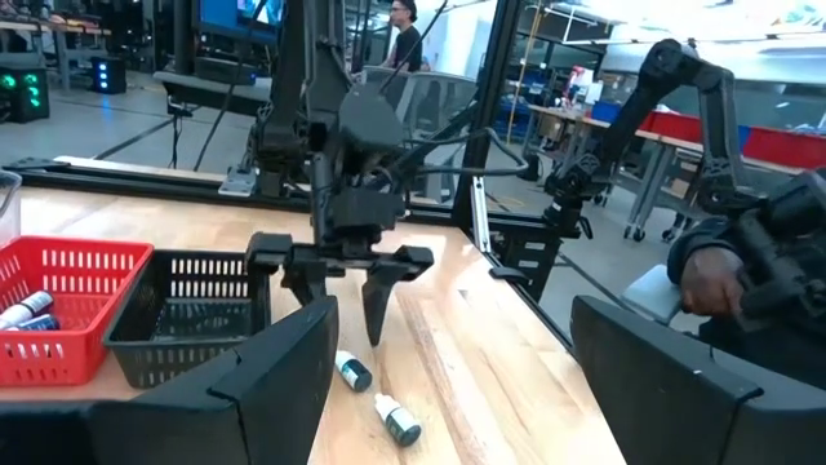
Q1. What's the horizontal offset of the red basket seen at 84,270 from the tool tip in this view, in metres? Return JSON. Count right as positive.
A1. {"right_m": -0.335}

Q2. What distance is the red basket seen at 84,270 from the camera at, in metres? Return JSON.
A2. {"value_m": 0.403}

